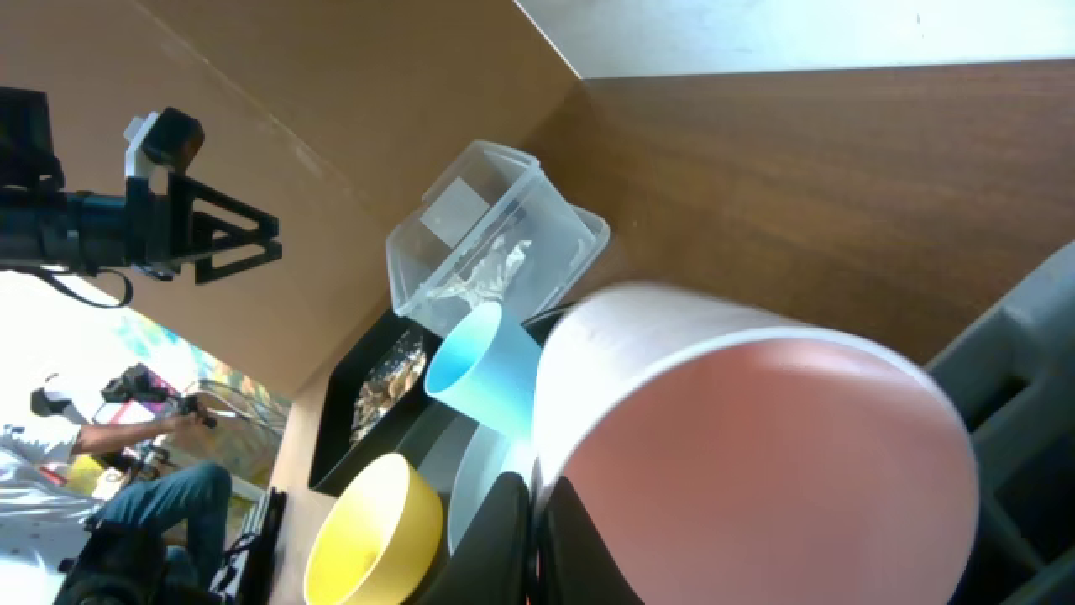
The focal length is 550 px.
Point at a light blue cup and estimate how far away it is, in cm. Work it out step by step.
Location: (482, 367)
Opposite edges: (471, 418), (520, 328)
Span in pixels = sqrt((520 - 471)**2 + (418 - 328)**2) = 102 px
True span ~ 6.6 cm
Distance = focal length * true span / span in pixels = 550 * 6.6 / 102 = 35.6 cm
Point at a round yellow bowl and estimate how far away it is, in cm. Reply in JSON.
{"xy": [393, 553], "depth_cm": 36.2}
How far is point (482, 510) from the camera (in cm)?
7.8
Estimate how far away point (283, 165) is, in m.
0.910
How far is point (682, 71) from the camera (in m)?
0.653
